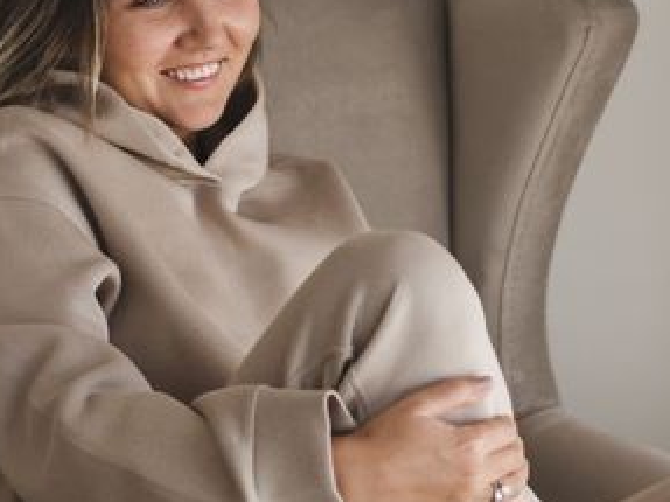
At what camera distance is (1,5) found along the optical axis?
1845 mm

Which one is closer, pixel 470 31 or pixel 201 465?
pixel 201 465

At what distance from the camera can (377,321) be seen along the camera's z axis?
1538 mm

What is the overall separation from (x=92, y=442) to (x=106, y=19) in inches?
16.3

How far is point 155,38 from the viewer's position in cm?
182

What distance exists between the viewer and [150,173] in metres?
1.82

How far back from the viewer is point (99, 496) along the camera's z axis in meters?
1.56

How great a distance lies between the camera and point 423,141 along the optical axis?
2097 millimetres

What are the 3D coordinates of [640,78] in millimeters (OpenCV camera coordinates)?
(329, -186, 2400)

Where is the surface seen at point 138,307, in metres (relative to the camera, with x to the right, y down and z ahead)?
(-0.16, 0.04, 1.76)

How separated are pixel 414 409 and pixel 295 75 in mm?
596

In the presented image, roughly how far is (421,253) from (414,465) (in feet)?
0.50

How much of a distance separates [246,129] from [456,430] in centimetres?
46

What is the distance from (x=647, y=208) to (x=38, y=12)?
2.84 feet

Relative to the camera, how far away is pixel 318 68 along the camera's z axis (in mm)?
2069

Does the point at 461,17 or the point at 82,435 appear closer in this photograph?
the point at 82,435

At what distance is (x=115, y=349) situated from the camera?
5.40ft

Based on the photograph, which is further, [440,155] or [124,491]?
[440,155]

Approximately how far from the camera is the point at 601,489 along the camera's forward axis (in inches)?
76.2

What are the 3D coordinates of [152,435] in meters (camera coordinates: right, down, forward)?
(-0.13, 0.13, 1.55)

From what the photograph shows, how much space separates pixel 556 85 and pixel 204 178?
1.23ft
